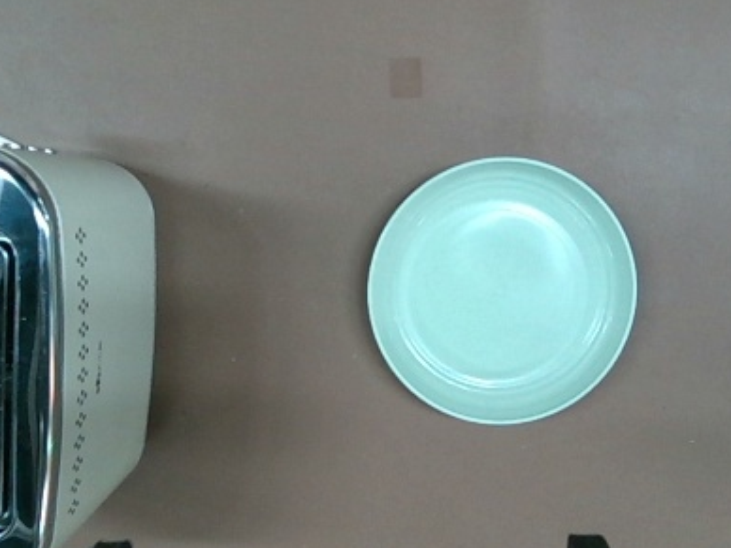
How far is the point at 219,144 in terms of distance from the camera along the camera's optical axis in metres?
0.555

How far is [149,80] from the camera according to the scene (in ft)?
1.809

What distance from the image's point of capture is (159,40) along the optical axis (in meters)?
0.548

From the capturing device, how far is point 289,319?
56.7 centimetres

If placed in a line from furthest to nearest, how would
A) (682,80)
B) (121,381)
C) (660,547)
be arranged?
(660,547)
(682,80)
(121,381)

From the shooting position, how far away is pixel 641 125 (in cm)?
54.5

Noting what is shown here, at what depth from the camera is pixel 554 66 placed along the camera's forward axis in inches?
21.35

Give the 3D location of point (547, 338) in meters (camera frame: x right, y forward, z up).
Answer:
(0.140, 0.555, -0.049)

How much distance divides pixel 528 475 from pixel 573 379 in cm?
8.9

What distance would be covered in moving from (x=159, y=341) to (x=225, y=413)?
0.247 ft

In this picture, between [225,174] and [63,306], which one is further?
[225,174]

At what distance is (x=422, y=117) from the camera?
549mm

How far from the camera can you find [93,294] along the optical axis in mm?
429

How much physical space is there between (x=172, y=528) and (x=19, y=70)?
14.58 inches

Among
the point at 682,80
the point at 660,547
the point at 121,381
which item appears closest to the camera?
the point at 121,381

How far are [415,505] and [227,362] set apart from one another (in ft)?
0.615

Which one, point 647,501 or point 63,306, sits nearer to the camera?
point 63,306

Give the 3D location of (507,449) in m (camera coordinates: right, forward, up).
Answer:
(0.113, 0.573, -0.139)

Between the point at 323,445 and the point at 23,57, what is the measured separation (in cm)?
36.9

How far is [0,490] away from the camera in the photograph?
39.9 cm

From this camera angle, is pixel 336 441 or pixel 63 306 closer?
pixel 63 306

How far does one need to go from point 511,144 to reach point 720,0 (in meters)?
0.190

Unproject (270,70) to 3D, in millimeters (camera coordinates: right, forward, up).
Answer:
(-70, 548, 151)
